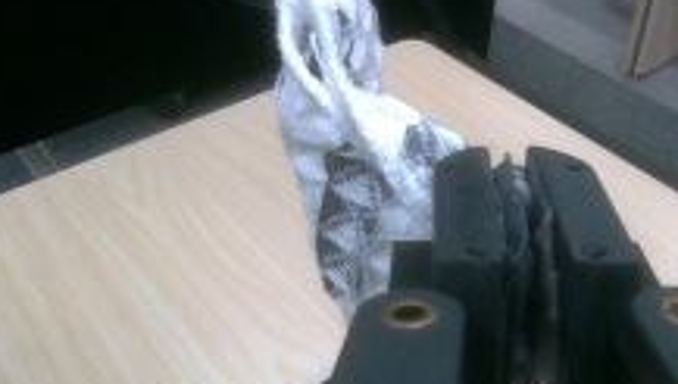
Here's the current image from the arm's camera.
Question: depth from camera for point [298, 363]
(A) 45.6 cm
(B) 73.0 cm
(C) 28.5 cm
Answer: (A)

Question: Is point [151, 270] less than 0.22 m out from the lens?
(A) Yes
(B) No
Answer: (B)

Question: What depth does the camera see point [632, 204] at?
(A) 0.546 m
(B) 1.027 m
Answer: (A)

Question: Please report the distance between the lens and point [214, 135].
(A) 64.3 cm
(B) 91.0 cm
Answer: (A)

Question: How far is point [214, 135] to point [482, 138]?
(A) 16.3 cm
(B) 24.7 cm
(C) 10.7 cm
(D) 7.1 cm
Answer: (B)

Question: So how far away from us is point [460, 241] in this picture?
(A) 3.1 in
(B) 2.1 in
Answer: (A)

